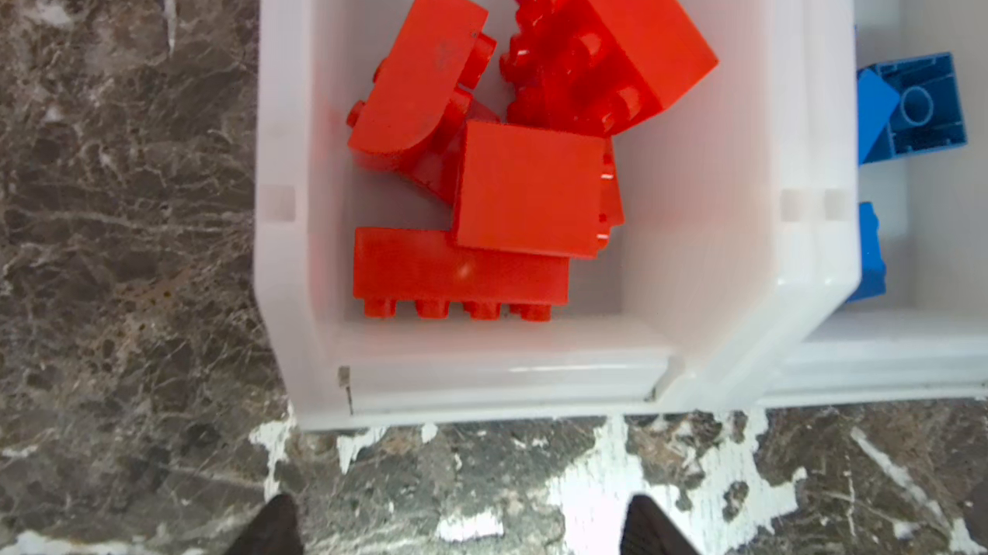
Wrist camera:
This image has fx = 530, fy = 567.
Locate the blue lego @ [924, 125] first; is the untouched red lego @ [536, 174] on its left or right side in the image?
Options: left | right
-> left
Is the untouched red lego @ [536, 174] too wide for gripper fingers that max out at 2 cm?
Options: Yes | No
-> Yes
